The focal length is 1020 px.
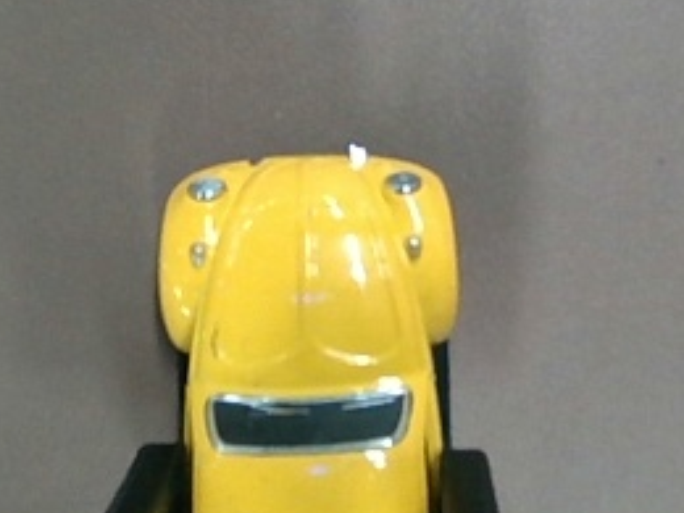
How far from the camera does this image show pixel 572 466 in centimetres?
18.3

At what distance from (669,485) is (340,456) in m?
0.073

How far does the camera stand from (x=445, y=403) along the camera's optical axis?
177 millimetres

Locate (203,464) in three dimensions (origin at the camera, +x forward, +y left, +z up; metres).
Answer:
(0.145, 0.019, -0.028)

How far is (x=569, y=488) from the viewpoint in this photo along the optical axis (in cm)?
18.4

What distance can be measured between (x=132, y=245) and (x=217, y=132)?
24 millimetres

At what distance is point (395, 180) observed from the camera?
15.3 centimetres

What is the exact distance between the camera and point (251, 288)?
14.5cm

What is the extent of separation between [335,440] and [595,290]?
0.200ft

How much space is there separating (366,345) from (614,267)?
5.7 cm

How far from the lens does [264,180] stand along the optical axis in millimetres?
150

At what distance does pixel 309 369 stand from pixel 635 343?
6.7 cm

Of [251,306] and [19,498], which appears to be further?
[19,498]

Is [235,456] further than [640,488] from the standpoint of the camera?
No

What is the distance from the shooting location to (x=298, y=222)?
14.6 cm

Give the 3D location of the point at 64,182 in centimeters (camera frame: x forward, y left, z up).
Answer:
(17.6, 4.7, 1.3)

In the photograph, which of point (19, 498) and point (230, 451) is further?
point (19, 498)

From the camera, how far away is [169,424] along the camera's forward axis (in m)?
0.183

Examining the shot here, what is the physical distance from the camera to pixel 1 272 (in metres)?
0.178

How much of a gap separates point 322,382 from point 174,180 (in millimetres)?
51

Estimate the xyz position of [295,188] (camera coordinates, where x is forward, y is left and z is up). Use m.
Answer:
(0.148, 0.007, 0.010)
